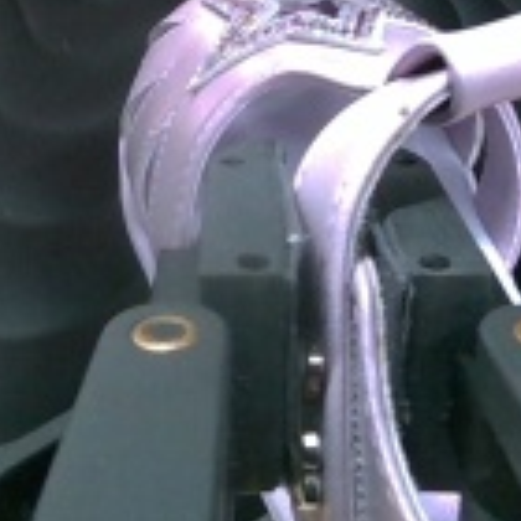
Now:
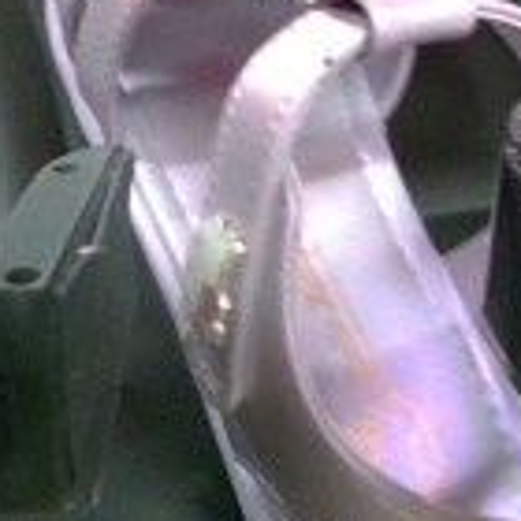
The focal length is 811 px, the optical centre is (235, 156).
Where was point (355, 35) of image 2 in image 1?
moved
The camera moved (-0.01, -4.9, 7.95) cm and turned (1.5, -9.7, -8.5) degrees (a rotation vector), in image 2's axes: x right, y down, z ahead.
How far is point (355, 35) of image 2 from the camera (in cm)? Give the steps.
In image 1: it moved, so can't triangulate
Estimated depth ~ 8.8 cm
